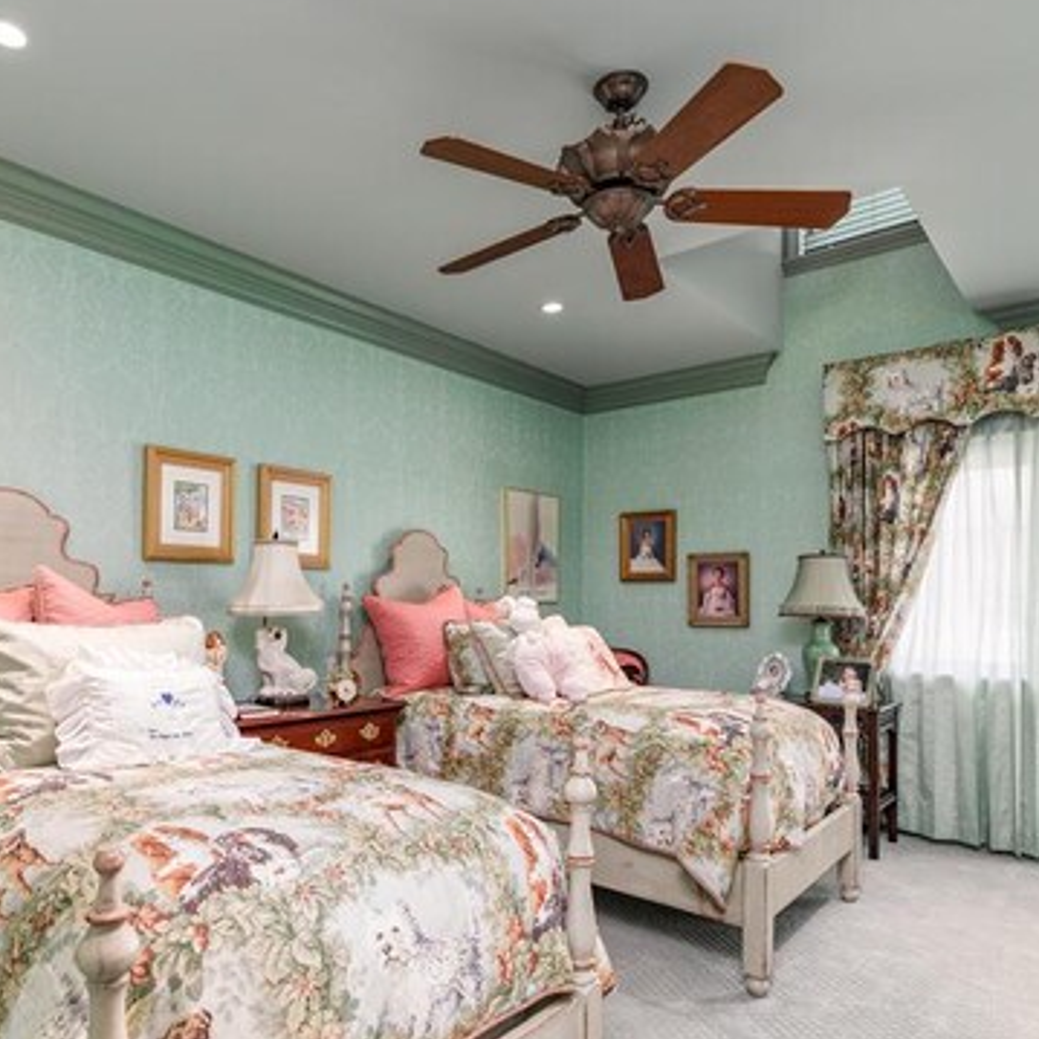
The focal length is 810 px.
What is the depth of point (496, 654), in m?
3.611
